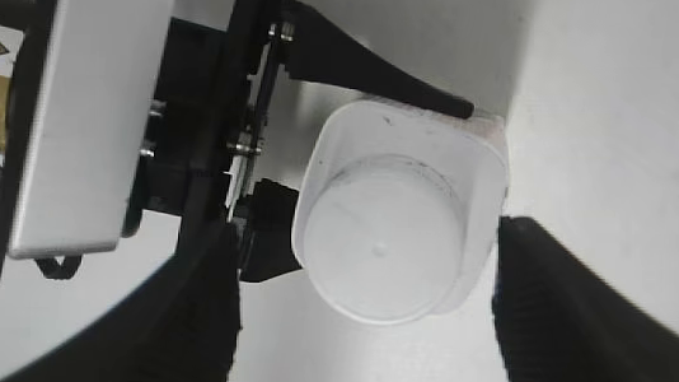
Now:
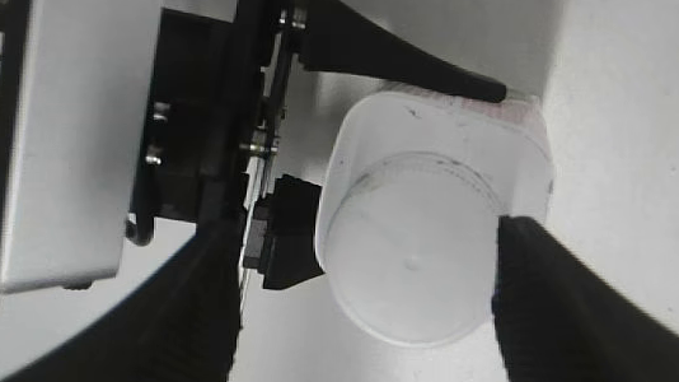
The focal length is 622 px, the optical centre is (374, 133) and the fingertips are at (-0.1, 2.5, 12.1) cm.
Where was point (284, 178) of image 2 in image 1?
[263, 182]
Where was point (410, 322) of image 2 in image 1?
[377, 301]
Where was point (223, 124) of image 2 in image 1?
[212, 123]
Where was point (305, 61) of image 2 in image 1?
[291, 71]
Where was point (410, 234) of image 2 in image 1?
[380, 222]
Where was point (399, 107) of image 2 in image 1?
[375, 115]
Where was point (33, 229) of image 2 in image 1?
[45, 204]
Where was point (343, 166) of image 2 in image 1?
[322, 165]
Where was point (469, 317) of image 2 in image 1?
[431, 298]
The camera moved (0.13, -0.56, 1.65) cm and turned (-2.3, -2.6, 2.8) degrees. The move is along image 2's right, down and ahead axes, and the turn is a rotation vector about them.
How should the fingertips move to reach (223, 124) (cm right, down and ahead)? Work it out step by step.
In image 1: (212, 123)
Lens distortion: small
Without the rotation = (212, 123) rotated by (2.3, 2.6, -2.8) degrees = (241, 105)
Parallax in y = 105 - 124 = -19 px
Pixels from centre = 105 - 133 = -28 px
Depth = (focal length × move down - pixels from centre × move ahead) / parallax = (622 × (-0.56) - (-28) × 1.65) / (-19) = (-348.32 - (-46.2)) / (-19) = -302.12 / (-19) = 15.9 cm
Right of the camera = (x - centre x) × depth / focal length = (223 - 374) × 15.9 / 622 = -3.9 cm
Down from the camera = (y - centre y) × depth / focal length = (124 - 133) × 15.9 / 622 = -0.2 cm
From the fingertips = (right, down, depth) - fingertips = (-3.9, -0.2, 15.9) - (-0.1, 2.5, 12.1) = (-3.8, -2.7, 3.8) cm
If I closed now, would that point be between the fingertips? no
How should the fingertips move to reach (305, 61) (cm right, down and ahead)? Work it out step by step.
In image 1: (291, 71)
Lens distortion: small, but the point shifts too little to triangulate reliably
Depth by eye ≈ 17.8 cm
Right of the camera = (x - centre x) × depth / focal length = (305 - 374) × 17.8 / 622 = -2.0 cm
Down from the camera = (y - centre y) × depth / focal length = (61 - 133) × 17.8 / 622 = -2.1 cm
From the fingertips = (right, down, depth) - fingertips = (-2.0, -2.1, 17.8) - (-0.1, 2.5, 12.1) = (-1.9, -4.6, 5.7) cm
If I closed now, would that point be between the fingertips? no
